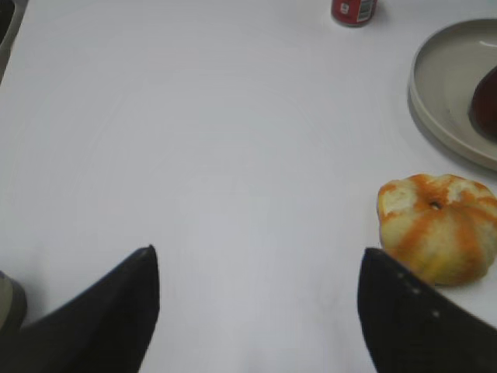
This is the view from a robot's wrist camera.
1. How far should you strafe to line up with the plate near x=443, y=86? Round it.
22 centimeters to the right.
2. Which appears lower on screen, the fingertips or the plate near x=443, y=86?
The fingertips.
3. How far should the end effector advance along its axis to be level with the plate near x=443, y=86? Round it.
35 centimeters.
